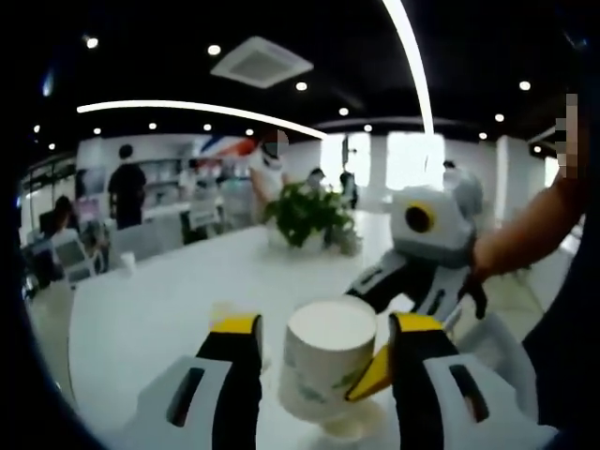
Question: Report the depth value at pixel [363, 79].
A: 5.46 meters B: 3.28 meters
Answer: B

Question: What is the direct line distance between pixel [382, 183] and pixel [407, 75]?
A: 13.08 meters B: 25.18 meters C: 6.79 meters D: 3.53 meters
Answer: D

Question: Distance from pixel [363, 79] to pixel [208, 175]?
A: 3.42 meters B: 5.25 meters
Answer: B

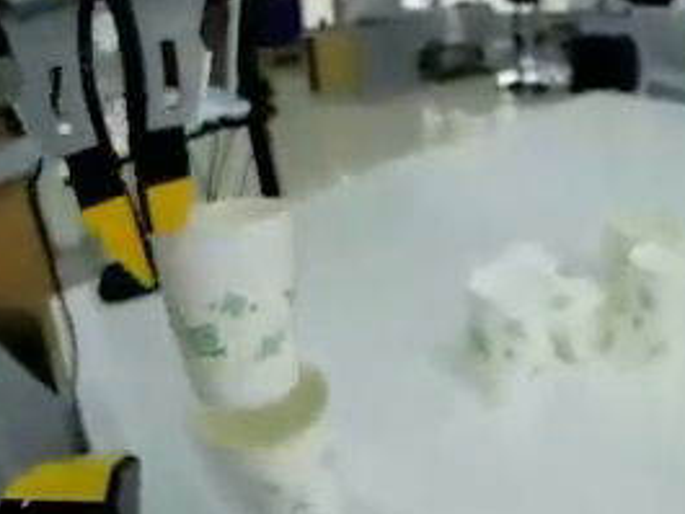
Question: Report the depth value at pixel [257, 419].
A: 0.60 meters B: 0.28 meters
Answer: B

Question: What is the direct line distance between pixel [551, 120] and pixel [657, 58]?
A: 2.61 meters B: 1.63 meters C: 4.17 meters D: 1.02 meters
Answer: B

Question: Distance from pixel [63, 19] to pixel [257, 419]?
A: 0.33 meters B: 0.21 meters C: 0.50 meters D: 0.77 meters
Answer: B

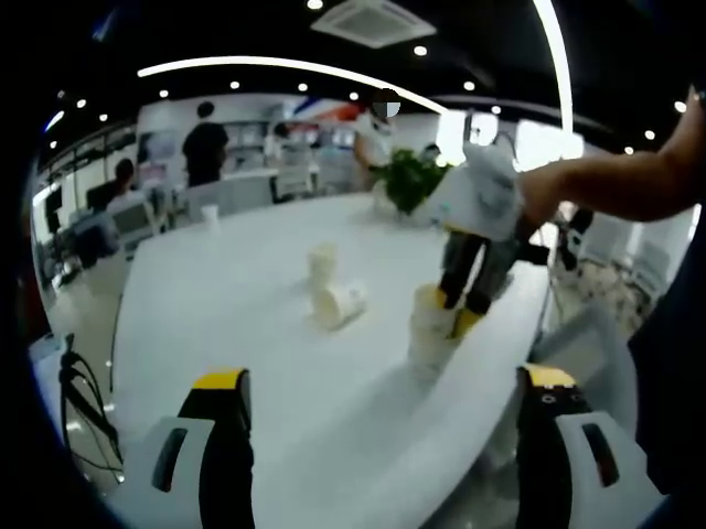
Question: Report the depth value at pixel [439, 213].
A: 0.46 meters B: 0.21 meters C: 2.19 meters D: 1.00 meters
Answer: B

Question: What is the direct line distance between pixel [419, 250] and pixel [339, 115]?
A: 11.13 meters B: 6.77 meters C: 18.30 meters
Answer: B

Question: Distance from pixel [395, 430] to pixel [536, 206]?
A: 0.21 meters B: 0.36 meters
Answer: B

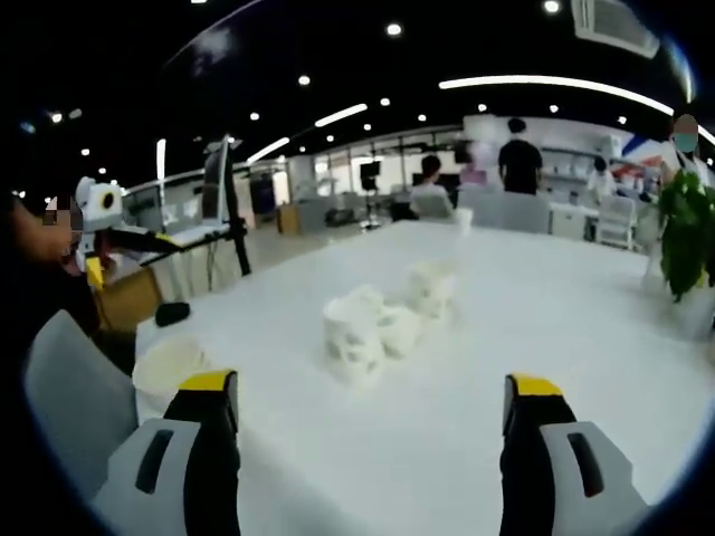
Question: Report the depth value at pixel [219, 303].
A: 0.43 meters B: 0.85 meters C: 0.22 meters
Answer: A

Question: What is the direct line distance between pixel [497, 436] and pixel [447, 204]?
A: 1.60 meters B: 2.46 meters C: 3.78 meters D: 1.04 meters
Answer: B

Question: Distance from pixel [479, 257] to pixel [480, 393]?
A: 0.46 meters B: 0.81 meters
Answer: A

